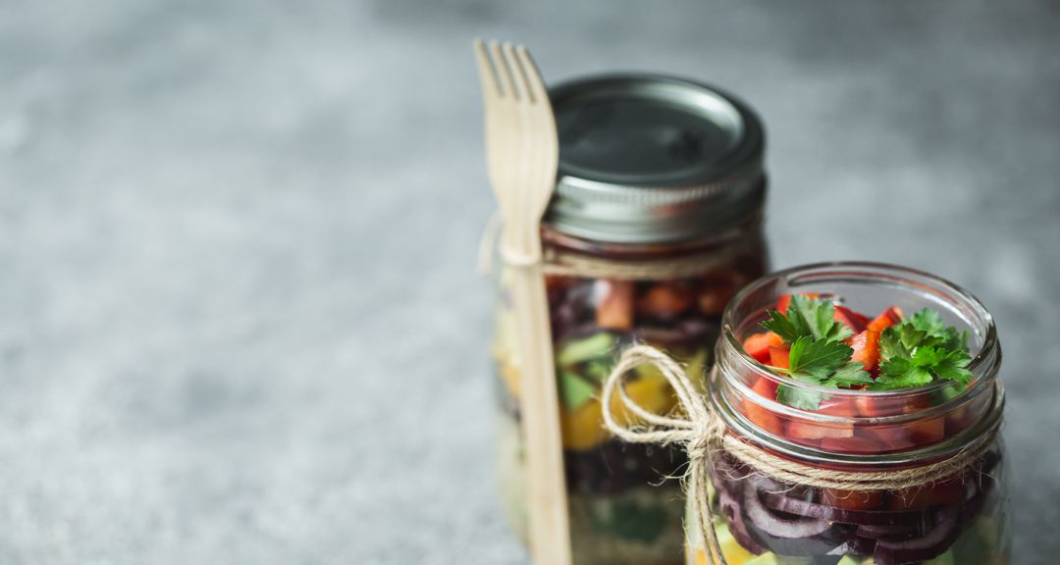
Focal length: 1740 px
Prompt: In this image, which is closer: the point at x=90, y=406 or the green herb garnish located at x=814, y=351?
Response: The green herb garnish located at x=814, y=351

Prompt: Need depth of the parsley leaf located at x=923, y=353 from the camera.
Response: 52.2cm

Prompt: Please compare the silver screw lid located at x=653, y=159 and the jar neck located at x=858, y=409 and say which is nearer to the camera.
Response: The jar neck

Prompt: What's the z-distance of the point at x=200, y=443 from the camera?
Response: 81.1cm

